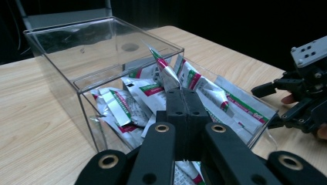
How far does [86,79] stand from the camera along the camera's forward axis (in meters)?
0.35

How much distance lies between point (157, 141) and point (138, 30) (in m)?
0.27

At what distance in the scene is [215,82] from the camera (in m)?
0.20

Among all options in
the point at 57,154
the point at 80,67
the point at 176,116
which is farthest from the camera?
the point at 80,67

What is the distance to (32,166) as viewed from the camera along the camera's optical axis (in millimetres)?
206

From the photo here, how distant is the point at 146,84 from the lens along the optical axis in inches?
7.77

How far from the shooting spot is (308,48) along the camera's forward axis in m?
0.24

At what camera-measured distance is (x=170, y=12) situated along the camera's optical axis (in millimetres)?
1424

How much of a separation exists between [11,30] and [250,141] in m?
1.92

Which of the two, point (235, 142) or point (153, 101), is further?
point (153, 101)

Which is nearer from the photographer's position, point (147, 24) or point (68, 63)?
point (68, 63)

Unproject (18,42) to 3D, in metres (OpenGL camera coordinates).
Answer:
(-1.271, 0.443, -1.451)

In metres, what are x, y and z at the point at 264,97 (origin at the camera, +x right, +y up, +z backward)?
(0.210, -0.010, -0.347)

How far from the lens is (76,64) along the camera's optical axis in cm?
32.6

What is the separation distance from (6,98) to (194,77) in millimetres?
328

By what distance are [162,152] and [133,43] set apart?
289 millimetres

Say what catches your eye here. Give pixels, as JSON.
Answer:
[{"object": "silver sachet", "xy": [166, 71]}]

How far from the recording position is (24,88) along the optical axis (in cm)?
31.5
